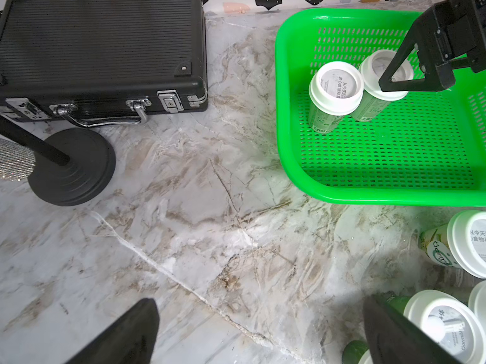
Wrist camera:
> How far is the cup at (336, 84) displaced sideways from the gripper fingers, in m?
Around 0.10 meters to the right.
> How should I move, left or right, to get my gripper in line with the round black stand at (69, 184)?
It's left for the round black stand at (69, 184).
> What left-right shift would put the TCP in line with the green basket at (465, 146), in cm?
Best guess: 34 centimeters to the right.
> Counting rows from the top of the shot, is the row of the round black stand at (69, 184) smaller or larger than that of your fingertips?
The row number is smaller for the round black stand at (69, 184).
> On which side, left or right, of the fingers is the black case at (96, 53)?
Confirmed: left.
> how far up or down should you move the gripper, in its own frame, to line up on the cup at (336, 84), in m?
The up/down offset of the cup at (336, 84) from the tool axis, in gripper coordinates, is 0.07 meters up.
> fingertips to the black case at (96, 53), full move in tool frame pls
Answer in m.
It's 0.23 meters to the left, 0.11 meters up and 0.29 meters forward.
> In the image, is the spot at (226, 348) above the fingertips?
No.
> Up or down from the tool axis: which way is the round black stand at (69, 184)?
It's down.
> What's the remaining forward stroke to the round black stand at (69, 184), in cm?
About 20 centimeters.
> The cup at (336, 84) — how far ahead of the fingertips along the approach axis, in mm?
242 millimeters more.
